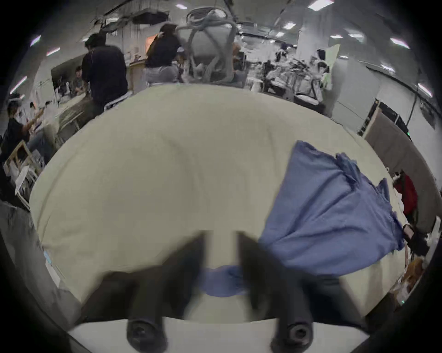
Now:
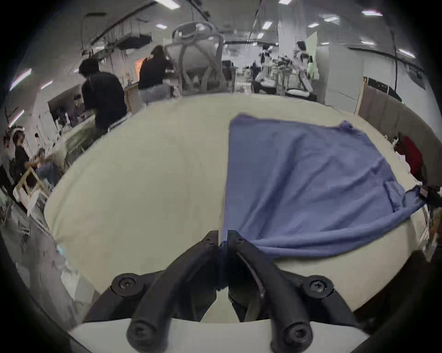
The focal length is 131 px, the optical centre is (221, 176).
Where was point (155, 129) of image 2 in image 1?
[153, 122]
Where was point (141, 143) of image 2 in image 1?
[135, 139]
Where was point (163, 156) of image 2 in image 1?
[159, 168]
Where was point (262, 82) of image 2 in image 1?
[272, 81]
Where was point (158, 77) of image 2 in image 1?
[168, 57]
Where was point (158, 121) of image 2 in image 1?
[157, 111]
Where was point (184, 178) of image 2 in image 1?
[184, 210]
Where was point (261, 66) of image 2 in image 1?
[275, 65]
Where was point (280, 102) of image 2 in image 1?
[294, 112]
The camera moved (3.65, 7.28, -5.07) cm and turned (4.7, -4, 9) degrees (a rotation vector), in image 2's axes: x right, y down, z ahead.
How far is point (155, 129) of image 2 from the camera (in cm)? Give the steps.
In image 1: (153, 122)
Lens distortion: too large to triangulate
Depth ≈ 45.6 cm
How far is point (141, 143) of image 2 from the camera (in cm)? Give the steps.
In image 1: (135, 139)
Lens distortion: too large to triangulate
Depth ≈ 38.2 cm
